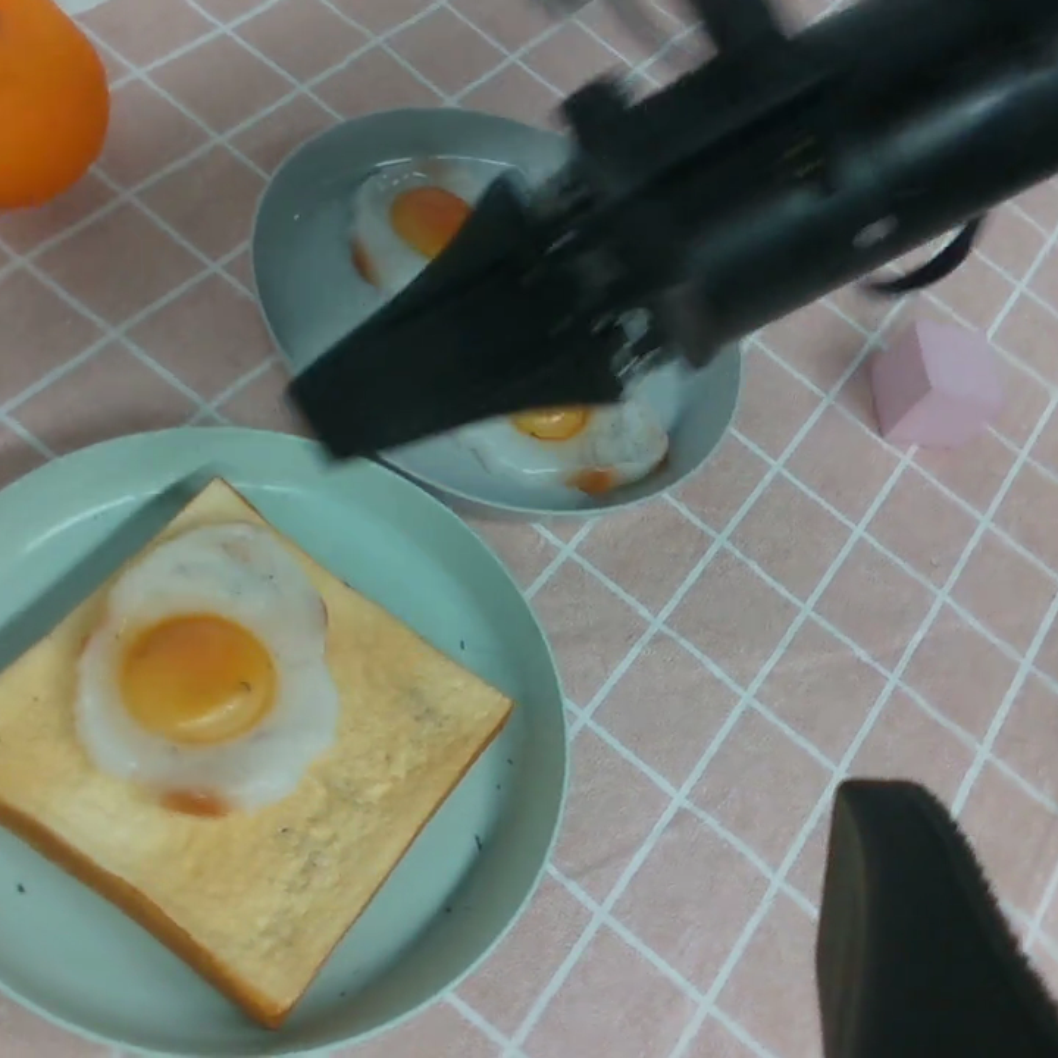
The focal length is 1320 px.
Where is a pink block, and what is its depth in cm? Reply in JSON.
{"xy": [930, 372], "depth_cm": 51.5}
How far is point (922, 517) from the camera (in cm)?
52.4
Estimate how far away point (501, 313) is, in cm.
29.3
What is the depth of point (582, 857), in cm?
40.0
